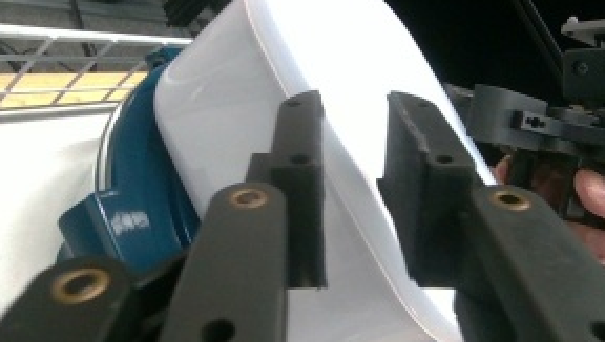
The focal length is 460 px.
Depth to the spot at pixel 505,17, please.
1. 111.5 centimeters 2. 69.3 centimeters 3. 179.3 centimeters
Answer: 1
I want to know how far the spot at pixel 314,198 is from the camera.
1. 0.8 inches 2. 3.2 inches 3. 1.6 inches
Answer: 2
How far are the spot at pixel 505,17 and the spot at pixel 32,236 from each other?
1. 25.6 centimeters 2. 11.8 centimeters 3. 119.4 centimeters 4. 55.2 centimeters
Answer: 3
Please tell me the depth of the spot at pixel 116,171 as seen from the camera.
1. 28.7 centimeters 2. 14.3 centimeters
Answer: 2
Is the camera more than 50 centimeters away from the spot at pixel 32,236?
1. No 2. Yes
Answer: 1
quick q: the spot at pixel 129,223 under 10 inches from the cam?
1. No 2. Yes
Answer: 2
